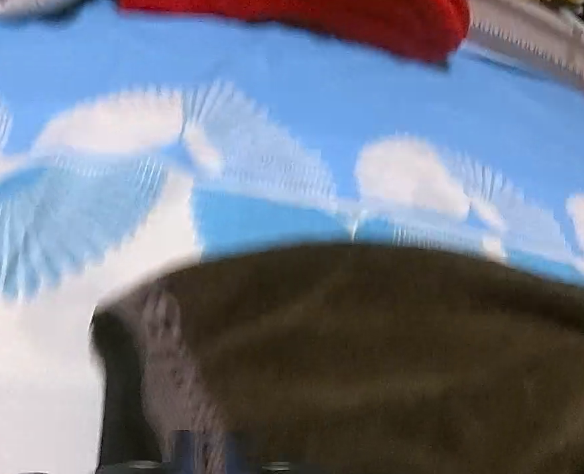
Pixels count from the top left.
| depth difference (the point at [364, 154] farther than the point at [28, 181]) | 155 mm |
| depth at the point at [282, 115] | 516 mm |
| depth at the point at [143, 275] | 311 mm |
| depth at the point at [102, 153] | 395 mm |
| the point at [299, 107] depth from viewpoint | 541 mm |
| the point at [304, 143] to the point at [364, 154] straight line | 65 mm |
